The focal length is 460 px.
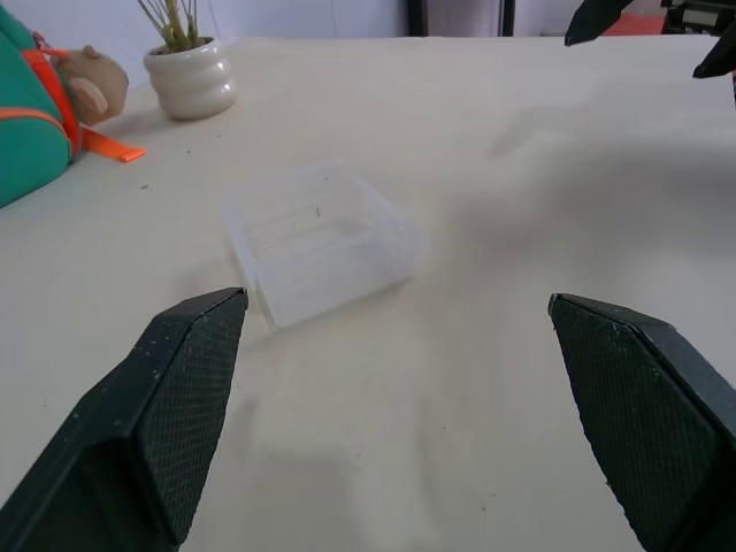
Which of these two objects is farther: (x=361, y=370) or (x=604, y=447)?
(x=361, y=370)

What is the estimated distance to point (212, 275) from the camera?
0.310 meters

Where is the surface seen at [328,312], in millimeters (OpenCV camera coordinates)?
(-22, 21, 265)

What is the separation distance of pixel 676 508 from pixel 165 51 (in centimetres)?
64.4

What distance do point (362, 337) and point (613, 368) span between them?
177mm

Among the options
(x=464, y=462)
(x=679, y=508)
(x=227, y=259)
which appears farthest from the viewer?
(x=227, y=259)

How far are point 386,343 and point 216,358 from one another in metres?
0.164

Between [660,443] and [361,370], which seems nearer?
[660,443]

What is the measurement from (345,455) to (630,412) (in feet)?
0.473

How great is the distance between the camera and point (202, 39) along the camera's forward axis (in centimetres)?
56.6

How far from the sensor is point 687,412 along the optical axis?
0.061 metres

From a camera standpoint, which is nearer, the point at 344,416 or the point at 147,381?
the point at 147,381

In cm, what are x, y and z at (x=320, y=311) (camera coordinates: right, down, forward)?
(-2.7, 2.0, 26.6)

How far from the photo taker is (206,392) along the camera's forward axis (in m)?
0.077

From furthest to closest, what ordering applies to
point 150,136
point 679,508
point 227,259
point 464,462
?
point 150,136 > point 227,259 > point 464,462 > point 679,508

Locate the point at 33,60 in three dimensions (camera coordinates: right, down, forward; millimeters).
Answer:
(-328, -213, 445)

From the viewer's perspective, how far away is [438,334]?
0.790 ft

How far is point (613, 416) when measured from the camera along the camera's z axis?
7.7 cm

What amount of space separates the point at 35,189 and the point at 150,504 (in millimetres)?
530

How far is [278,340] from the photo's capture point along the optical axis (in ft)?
0.832

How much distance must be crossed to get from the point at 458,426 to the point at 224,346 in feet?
0.456

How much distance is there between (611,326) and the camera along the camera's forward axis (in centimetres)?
7.8

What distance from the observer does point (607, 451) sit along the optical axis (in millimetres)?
79
